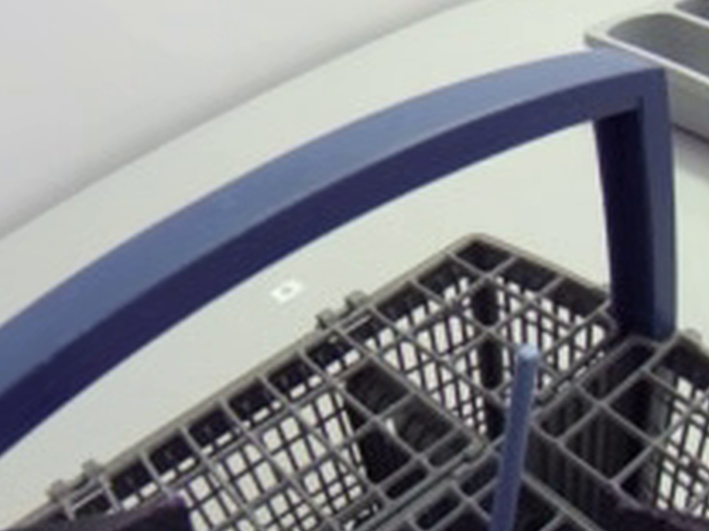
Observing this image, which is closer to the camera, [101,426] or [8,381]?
[8,381]

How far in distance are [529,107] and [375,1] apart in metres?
0.670

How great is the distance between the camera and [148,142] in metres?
0.676

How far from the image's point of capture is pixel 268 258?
0.394 ft

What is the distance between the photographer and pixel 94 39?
606 millimetres

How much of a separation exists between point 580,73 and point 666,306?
83mm

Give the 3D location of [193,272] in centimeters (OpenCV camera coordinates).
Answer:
(-2.4, 0.1, 11.3)

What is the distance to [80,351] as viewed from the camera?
0.107m

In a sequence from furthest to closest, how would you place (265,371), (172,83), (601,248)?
(172,83)
(601,248)
(265,371)

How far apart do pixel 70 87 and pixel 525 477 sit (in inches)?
21.69

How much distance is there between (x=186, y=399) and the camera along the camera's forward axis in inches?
16.07

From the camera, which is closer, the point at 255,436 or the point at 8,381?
the point at 8,381

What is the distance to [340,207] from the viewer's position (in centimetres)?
12.4

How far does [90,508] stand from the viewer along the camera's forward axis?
0.686 feet

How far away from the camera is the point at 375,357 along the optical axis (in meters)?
0.228

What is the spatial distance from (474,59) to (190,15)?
0.256 m

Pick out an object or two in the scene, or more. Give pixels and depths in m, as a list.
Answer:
- blue-handled utensil (512, 457): 0.140 m

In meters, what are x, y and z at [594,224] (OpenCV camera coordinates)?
(0.145, -0.026, 0.456)
